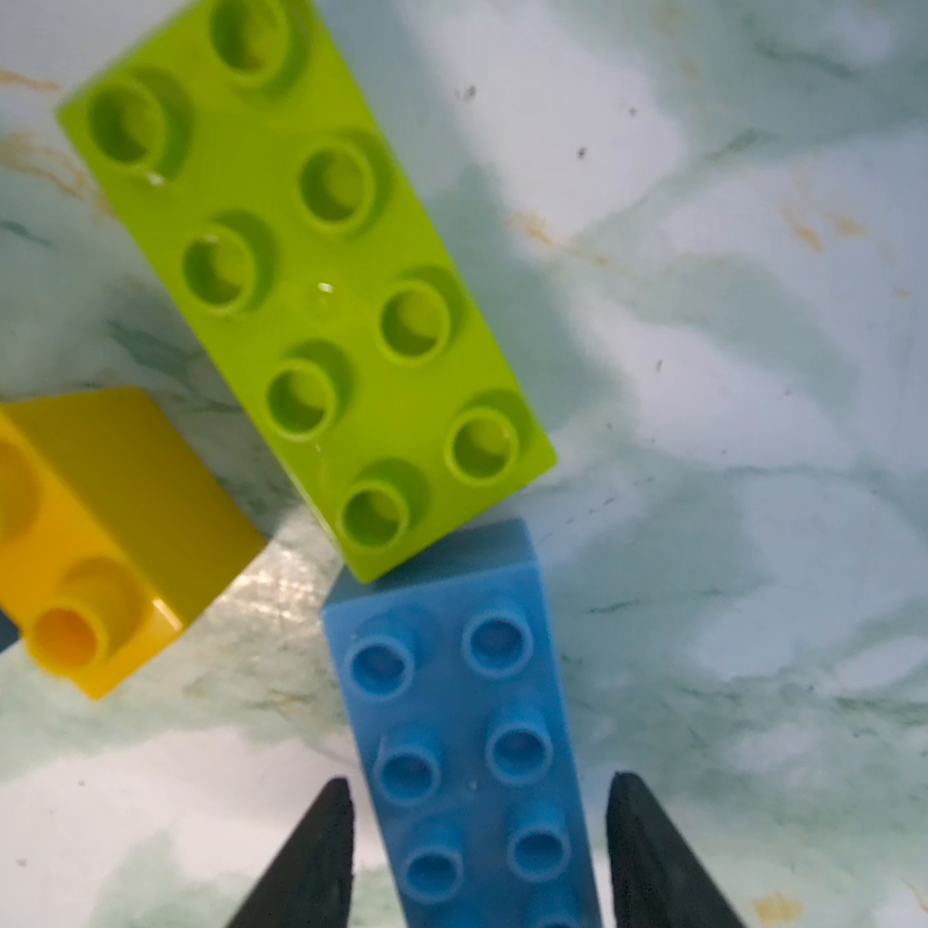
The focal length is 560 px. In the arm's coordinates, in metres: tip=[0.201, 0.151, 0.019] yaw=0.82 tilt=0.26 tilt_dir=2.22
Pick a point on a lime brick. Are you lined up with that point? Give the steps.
Lime brick: pixel (225, 134)
Going straight down, the gripper lands at: (469, 809)
Gap right in the image ≈ -0.029 m
Gap up in the image ≈ 0.093 m
Image right, in the arm's axes = (cos(yaw), sin(yaw)) = (cos(0.82), sin(0.82)) = (0.682, 0.731)
Image up, in the arm's axes = (-sin(yaw), cos(yaw)) = (-0.731, 0.682)
Move = gap right × image right + gap up × image up = -0.029 × (0.682, 0.731) + 0.093 × (-0.731, 0.682) = (-0.088, 0.042) m
Goal = tip + move = (0.201, 0.151) + (-0.088, 0.042) = (0.113, 0.193) m
Length of the move = √((-0.088)² + 0.042²) = 0.098 m
Lined up (within 0.02 m)? 0.098 ≥ 0.02, so no
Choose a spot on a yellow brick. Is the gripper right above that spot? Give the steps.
Yellow brick: pixel (75, 506)
Going straight down, the gripper lands at: (469, 809)
Gap right in the image ≈ -0.046 m
Gap up in the image ≈ 0.055 m
Image right, in the arm's axes = (cos(yaw), sin(yaw)) = (cos(0.82), sin(0.82)) = (0.682, 0.731)
Image up, in the arm's axes = (-sin(yaw), cos(yaw)) = (-0.731, 0.682)
Move = gap right × image right + gap up × image up = -0.046 × (0.682, 0.731) + 0.055 × (-0.731, 0.682) = (-0.072, 0.004) m
Goal = tip + move = (0.201, 0.151) + (-0.072, 0.004) = (0.129, 0.155) m
Length of the move = √((-0.072)² + 0.004²) = 0.072 m
Lined up (within 0.02 m)? 0.072 ≥ 0.02, so no
